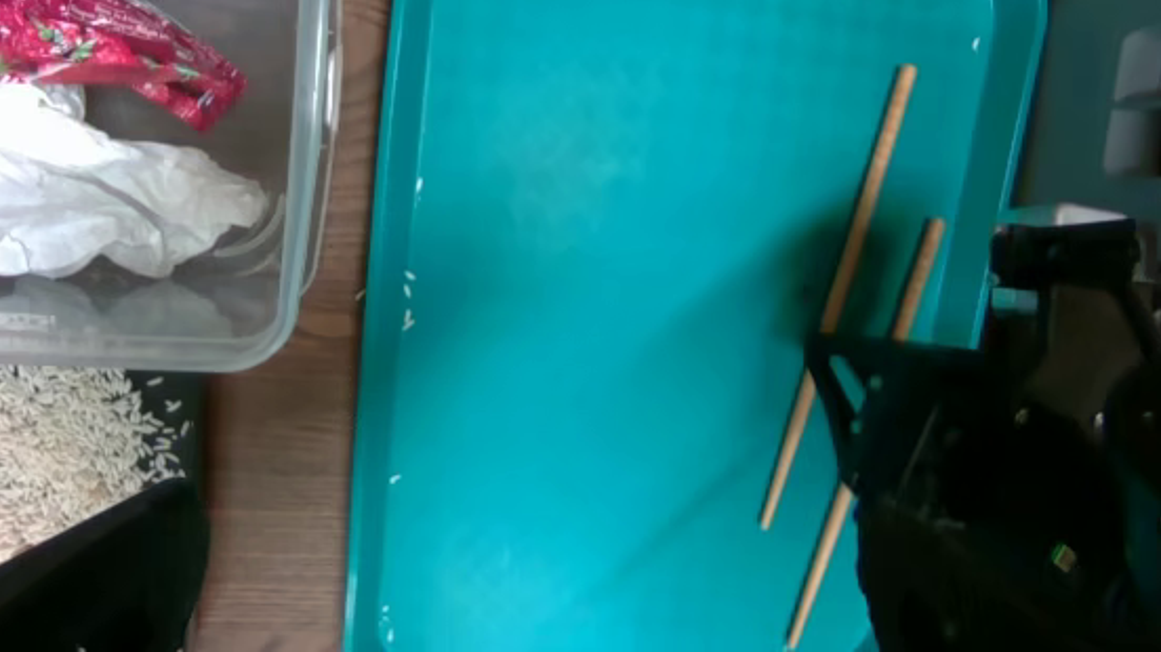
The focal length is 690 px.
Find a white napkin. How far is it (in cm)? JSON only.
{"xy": [51, 190], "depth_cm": 24.3}
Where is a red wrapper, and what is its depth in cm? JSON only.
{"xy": [51, 32], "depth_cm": 21.7}
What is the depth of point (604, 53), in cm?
30.6
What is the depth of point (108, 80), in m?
0.237
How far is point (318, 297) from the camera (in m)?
0.303
